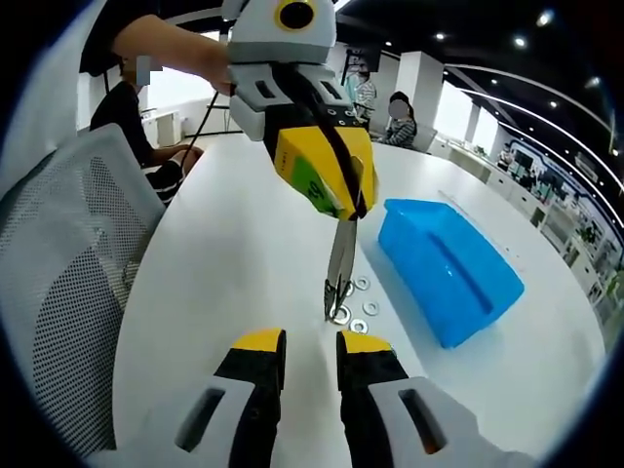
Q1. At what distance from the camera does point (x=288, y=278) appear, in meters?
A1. Around 0.182 meters.

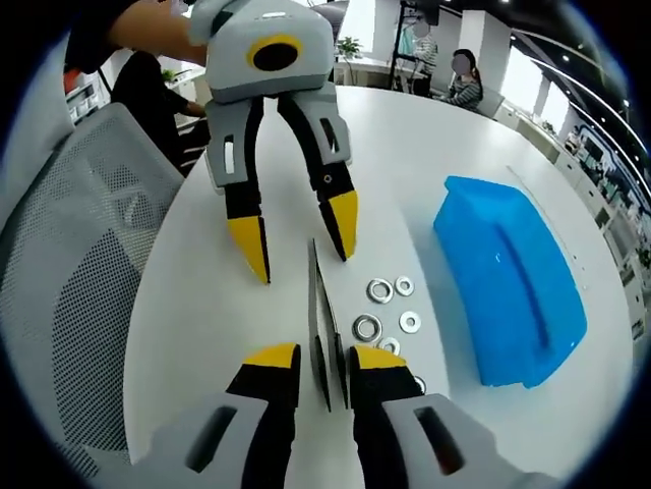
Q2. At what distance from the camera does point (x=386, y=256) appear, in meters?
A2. Around 0.165 meters.

